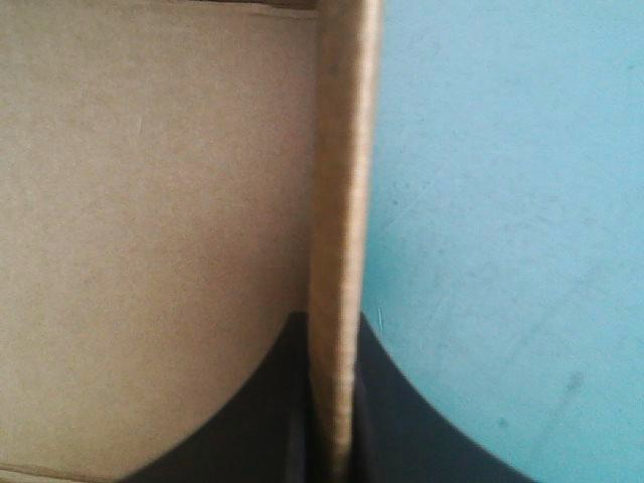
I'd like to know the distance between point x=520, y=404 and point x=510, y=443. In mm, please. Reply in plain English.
The actual distance between point x=520, y=404 and point x=510, y=443 is close to 20 mm.
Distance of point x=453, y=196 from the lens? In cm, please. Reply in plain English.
The distance between the lens and point x=453, y=196 is 22.4 cm.
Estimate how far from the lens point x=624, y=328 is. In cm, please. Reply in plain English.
The distance between the lens and point x=624, y=328 is 22.9 cm.
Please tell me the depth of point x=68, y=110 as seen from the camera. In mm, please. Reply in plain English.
Point x=68, y=110 has a depth from the camera of 146 mm.
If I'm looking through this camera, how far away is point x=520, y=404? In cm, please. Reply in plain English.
Looking through the camera, point x=520, y=404 is about 23.4 cm away.
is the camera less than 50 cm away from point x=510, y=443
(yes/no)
yes
